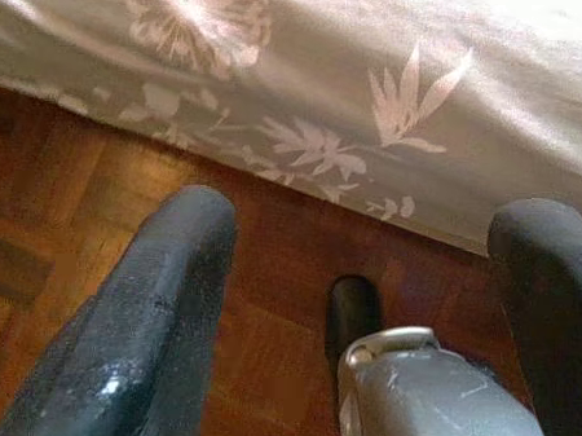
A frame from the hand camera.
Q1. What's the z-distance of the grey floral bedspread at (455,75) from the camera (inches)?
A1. 10.0 inches

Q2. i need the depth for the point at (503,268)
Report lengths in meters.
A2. 0.098 meters

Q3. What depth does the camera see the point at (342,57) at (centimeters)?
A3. 27.1 centimeters

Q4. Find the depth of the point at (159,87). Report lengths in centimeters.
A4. 34.9 centimeters

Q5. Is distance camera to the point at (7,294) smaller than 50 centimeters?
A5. Nope

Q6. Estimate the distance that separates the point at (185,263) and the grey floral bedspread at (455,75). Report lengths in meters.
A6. 0.220 meters

